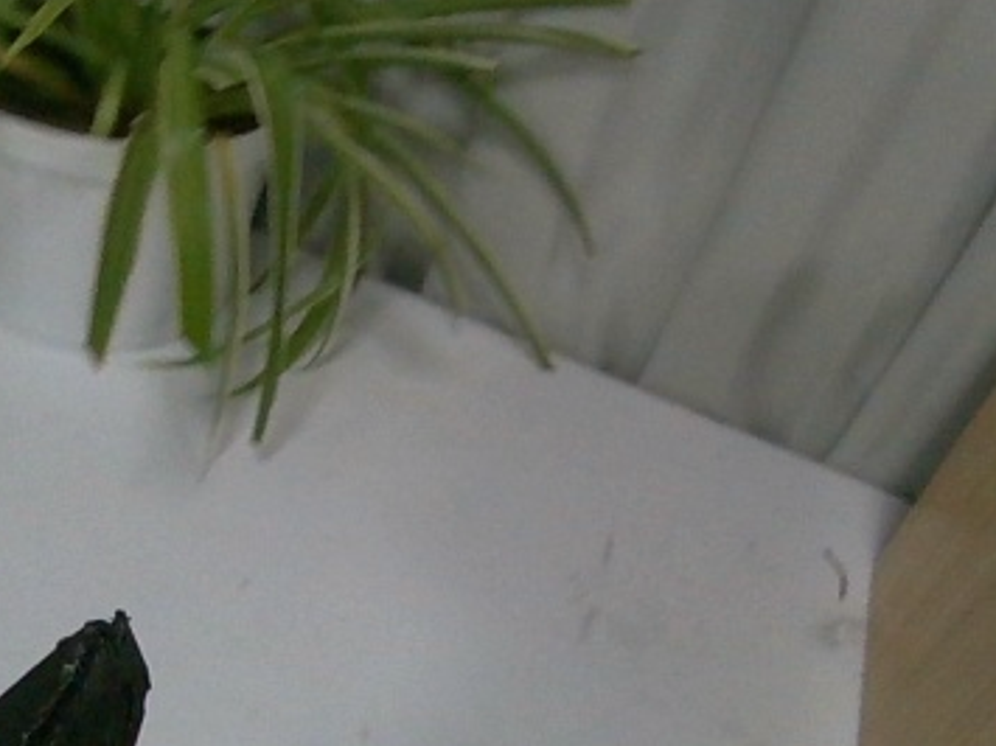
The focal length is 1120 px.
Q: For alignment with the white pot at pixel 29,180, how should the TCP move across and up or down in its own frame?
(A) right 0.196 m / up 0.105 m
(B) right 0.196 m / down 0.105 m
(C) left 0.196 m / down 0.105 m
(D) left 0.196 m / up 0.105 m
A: C
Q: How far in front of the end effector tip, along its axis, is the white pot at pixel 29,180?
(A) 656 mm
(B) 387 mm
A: B
